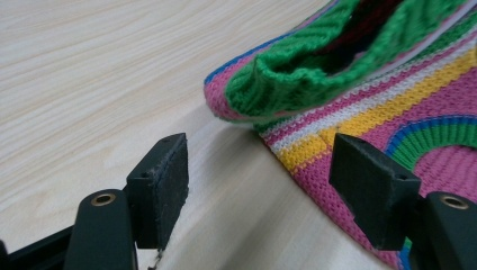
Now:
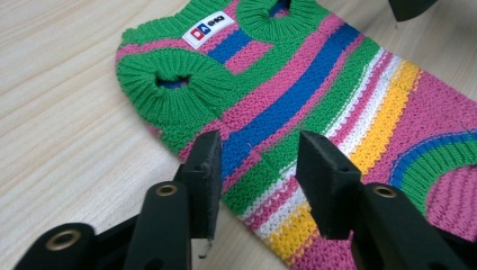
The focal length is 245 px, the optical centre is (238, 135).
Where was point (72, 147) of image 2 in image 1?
[74, 95]
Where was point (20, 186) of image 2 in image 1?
[29, 116]
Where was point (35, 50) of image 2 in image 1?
[54, 37]
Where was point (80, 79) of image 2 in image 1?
[87, 55]
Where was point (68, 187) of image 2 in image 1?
[67, 119]
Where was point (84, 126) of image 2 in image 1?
[86, 83]
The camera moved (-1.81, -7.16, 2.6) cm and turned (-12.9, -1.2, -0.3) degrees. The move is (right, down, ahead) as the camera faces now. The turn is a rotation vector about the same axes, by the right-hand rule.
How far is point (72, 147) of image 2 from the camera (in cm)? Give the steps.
In image 1: (74, 95)
Lens distortion: small
Without the rotation = (74, 95) rotated by (12.9, 1.2, 0.3) degrees = (71, 35)
Parallax in y = 35 - 147 = -112 px
Pixels from centre = 35 - 135 = -100 px
Depth = (focal length * move down - pixels from centre * move ahead) / parallax = (245 * (-7.16) - (-100) * 2.6) / (-112) = (-1754.2 - (-260)) / (-112) = -1494.2 / (-112) = 13.3 cm
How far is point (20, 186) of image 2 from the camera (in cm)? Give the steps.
In image 1: (29, 116)
Lens distortion: small
Without the rotation = (29, 116) rotated by (12.9, 1.2, 0.3) degrees = (29, 58)
Parallax in y = 58 - 186 = -128 px
Pixels from centre = 58 - 135 = -77 px
Depth = (focal length * move down - pixels from centre * move ahead) / parallax = (245 * (-7.16) - (-77) * 2.6) / (-128) = (-1754.2 - (-200.2)) / (-128) = -1554 / (-128) = 12.1 cm
